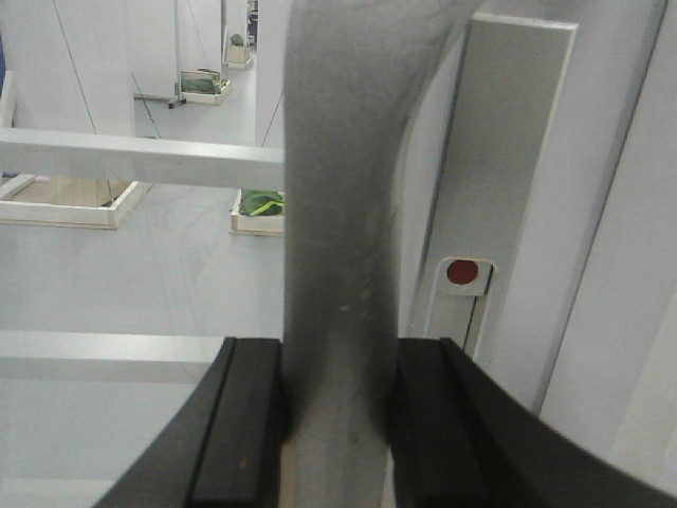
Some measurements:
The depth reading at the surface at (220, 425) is 8 cm.
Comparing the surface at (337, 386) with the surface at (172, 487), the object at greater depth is the surface at (337, 386).
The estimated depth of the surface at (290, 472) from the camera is 11 cm.
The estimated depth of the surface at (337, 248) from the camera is 9 cm.
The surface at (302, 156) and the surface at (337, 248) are 2 cm apart.
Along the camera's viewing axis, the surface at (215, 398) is 9 cm out.
